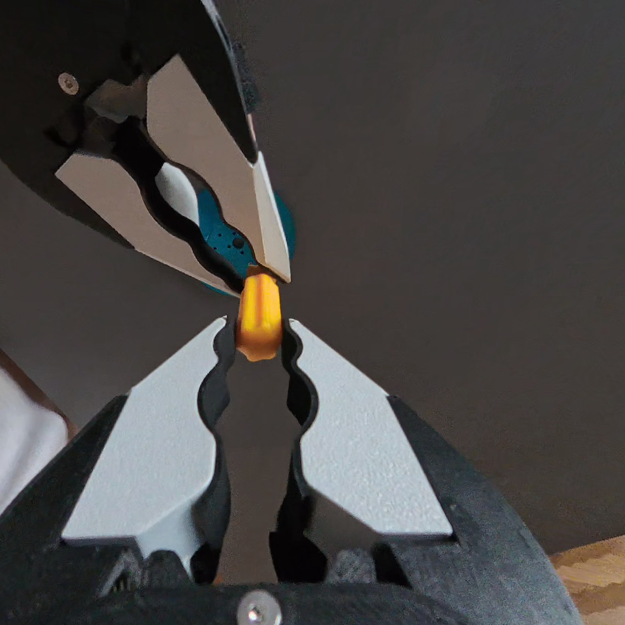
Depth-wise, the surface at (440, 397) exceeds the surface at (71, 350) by 0.07 meters.
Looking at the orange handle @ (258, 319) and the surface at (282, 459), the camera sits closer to the orange handle @ (258, 319).
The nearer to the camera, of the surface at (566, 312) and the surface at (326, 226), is the surface at (326, 226).
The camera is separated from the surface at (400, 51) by 0.24 meters.
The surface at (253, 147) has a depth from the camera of 0.14 meters.
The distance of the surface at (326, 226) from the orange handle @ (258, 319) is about 0.15 meters.
